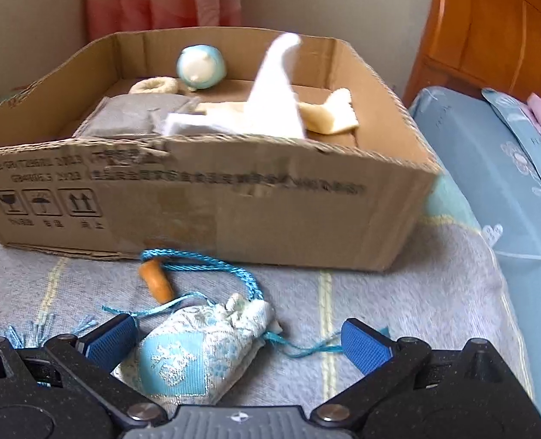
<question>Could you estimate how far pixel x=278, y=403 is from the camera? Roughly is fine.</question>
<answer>13 cm</answer>
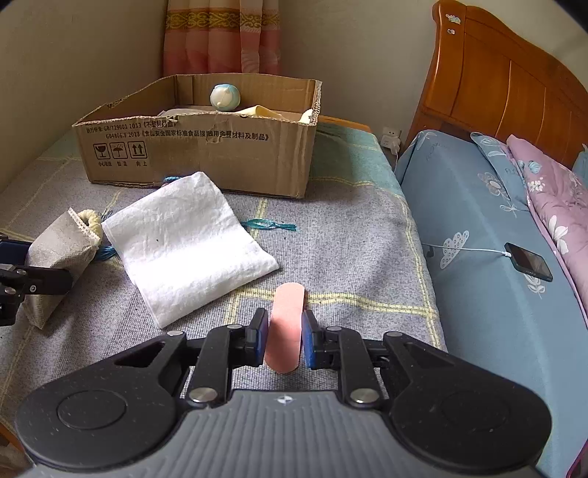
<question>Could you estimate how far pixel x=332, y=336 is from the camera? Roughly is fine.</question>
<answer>10 cm</answer>
